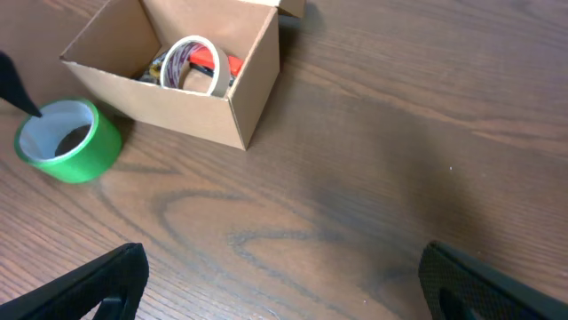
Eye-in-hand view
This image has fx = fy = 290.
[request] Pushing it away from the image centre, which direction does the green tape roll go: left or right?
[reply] Left.
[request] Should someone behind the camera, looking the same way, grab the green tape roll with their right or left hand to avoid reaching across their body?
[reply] Left.
